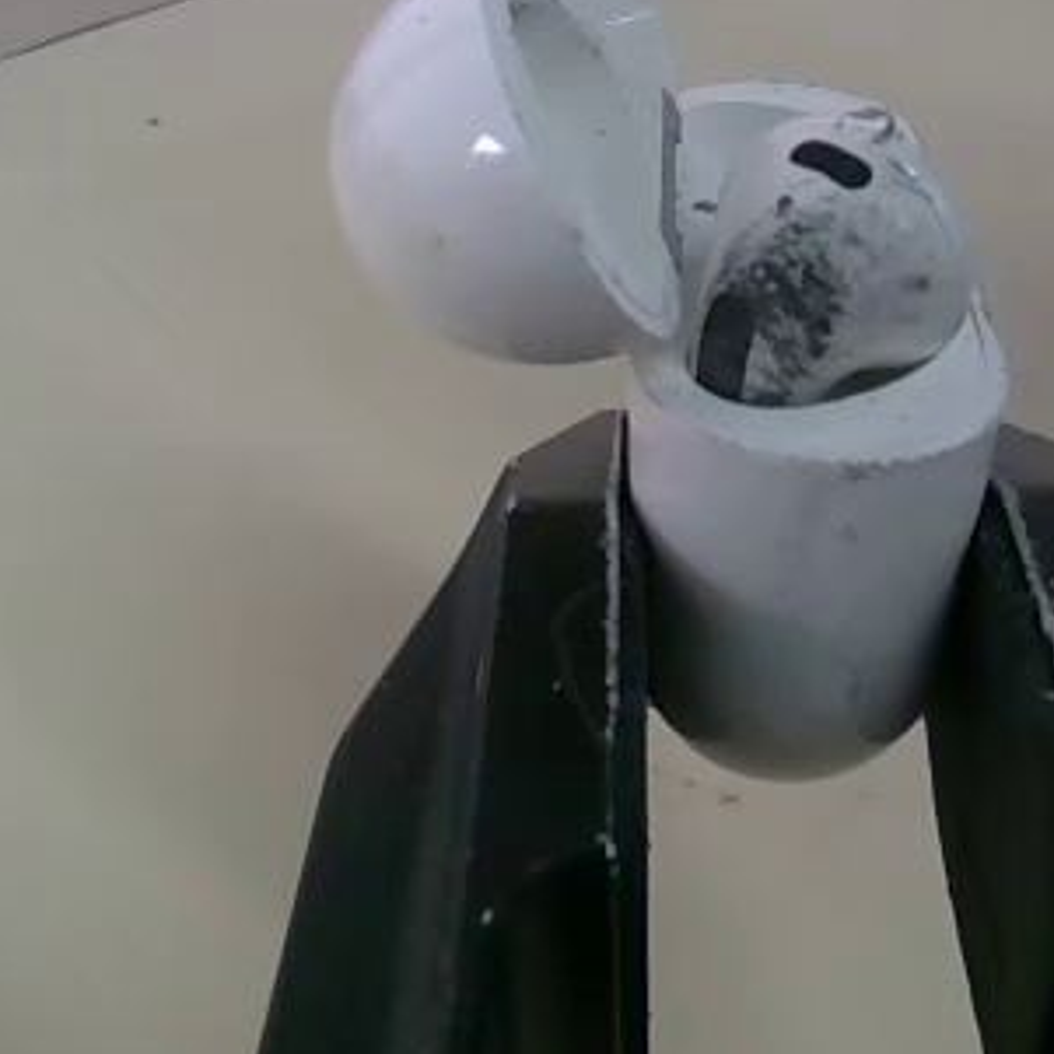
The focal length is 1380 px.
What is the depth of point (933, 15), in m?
0.35
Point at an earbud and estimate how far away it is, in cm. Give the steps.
Position in the image: (838, 281)
Opposite edges: (833, 117), (833, 397)
Apparent size = 397 - 117 = 280 px
True size ≈ 1.5 cm
Depth = focal length × true size / apparent size = 1380 × 1.5 / 280 = 7.4 cm
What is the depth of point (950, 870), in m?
0.08
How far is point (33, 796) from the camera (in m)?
0.14
